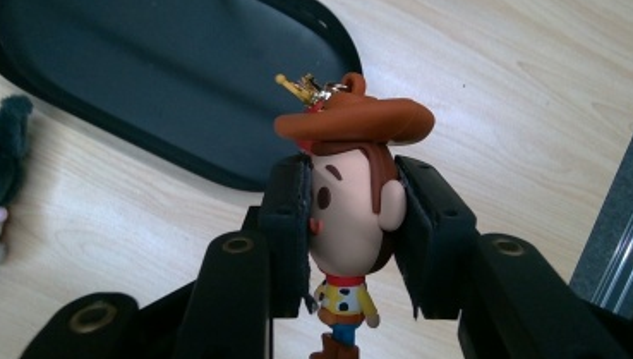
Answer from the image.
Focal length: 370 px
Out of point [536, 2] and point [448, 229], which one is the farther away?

Point [536, 2]

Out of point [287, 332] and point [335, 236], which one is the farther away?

Point [287, 332]

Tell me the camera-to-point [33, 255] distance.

11.4 inches

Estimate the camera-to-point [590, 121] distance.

12.5 inches

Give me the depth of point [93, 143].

11.5 inches

